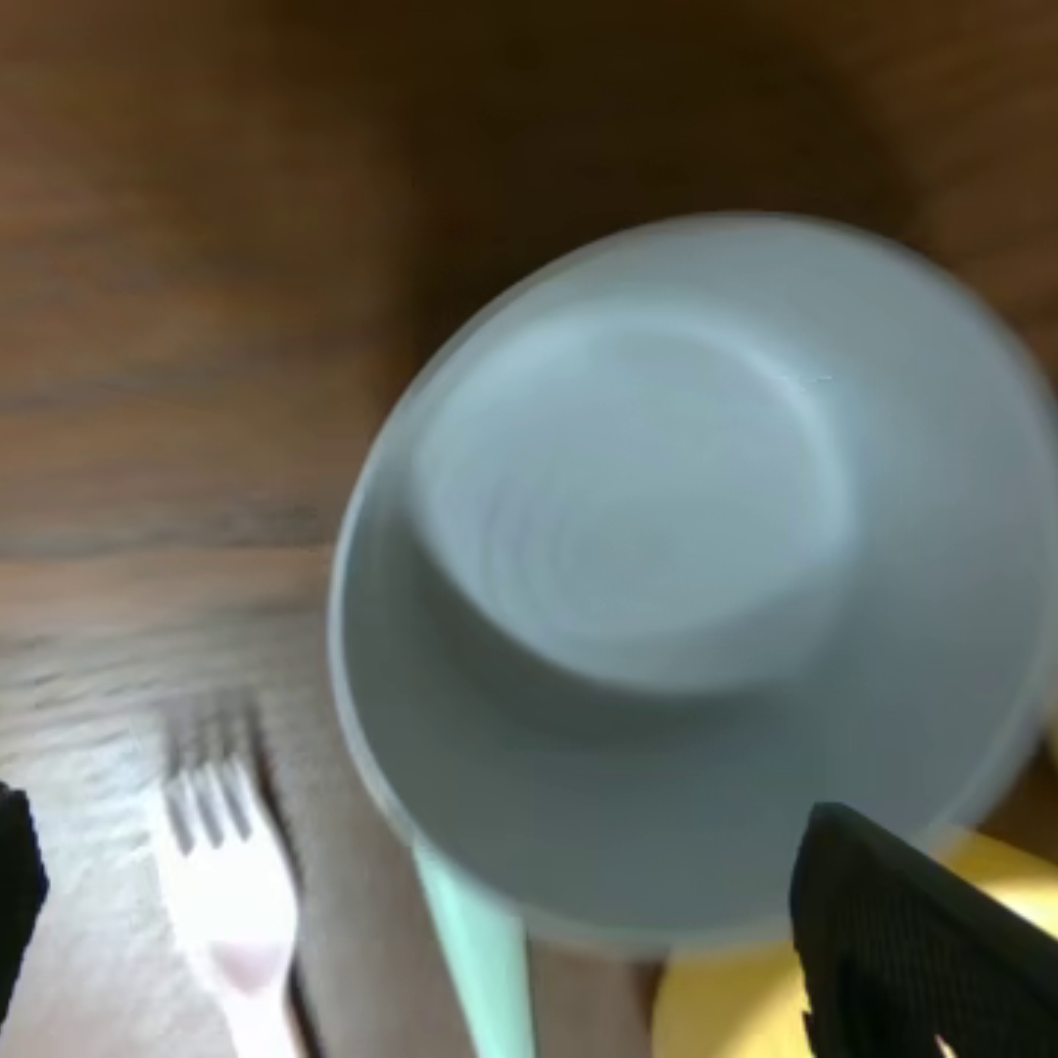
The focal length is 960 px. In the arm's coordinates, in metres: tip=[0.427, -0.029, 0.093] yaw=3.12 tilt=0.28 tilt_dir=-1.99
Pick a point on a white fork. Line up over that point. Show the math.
White fork: pixel (224, 877)
Going straight down, the gripper lands at: (361, 678)
Gap right in the image ≈ -0.026 m
Gap up in the image ≈ -0.057 m
Image right, in the arm's axes = (cos(yaw), sin(yaw)) = (cos(3.12), sin(3.12)) = (-1.000, 0.022)
Image up, in the arm's axes = (-sin(yaw), cos(yaw)) = (-0.022, -1.000)
Move = gap right × image right + gap up × image up = -0.026 × (-1.000, 0.022) + (-0.057) × (-0.022, -1.000) = (0.027, 0.056) m
Goal = tip + move = (0.427, -0.029) + (0.027, 0.056) = (0.454, 0.027) m
Distance to move = √(0.027² + 0.056²) = 0.062 m
Lined up to begin with (within 0.02 m)? 0.062 ≥ 0.02, so no
